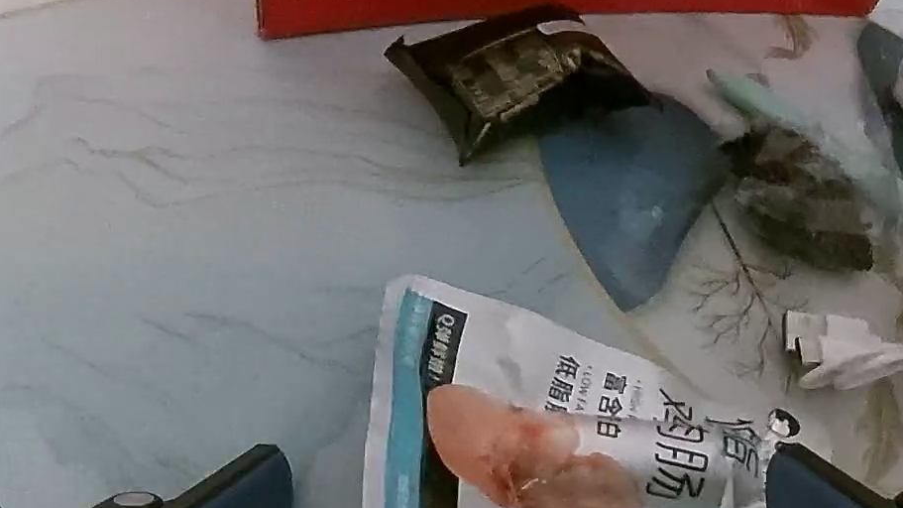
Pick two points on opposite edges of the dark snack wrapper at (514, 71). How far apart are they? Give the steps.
Physical size ≈ 3.9 cm
Edge pixels: (495, 17), (535, 130)
Size in the image = √((535 - 495)² + (130 - 17)²) = 120 px
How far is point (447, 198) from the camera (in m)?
0.206
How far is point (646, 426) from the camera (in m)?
0.163
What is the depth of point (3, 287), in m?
0.161
